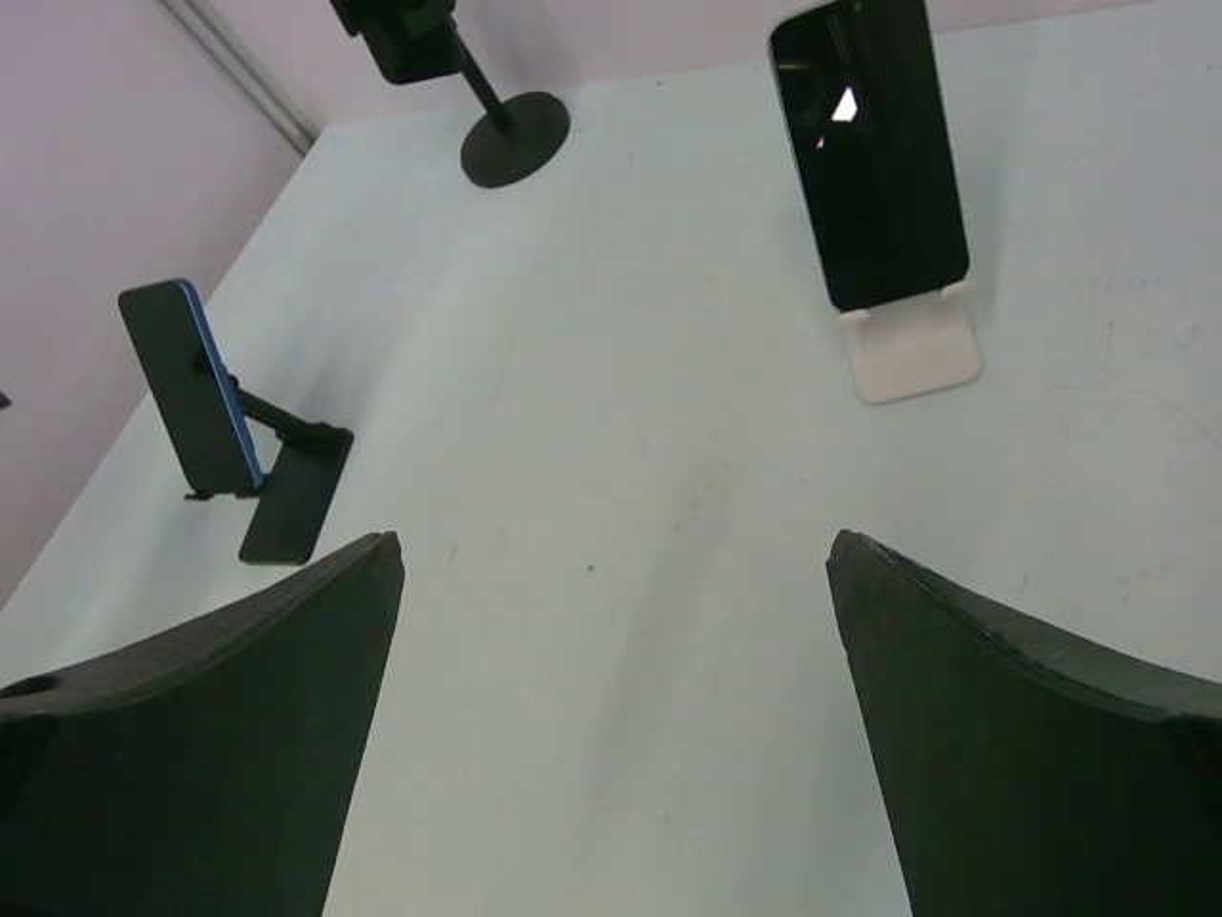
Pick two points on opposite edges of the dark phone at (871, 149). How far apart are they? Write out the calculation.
Real span ~ 7.0 cm
Endpoints: (796, 165), (946, 135)
Span in pixels = sqrt((946 - 796)**2 + (165 - 135)**2) = 153 px
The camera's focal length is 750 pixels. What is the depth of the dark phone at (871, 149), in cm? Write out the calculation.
Distance from the camera = focal length * real span / span in pixels = 750 * 7.0 / 153 = 34.3 cm
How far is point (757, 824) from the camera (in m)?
0.34
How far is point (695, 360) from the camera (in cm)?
48.3
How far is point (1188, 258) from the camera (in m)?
0.38
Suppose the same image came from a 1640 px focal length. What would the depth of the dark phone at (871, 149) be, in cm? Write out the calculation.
Distance from the camera = focal length * real span / span in pixels = 1640 * 7.0 / 153 = 75.0 cm
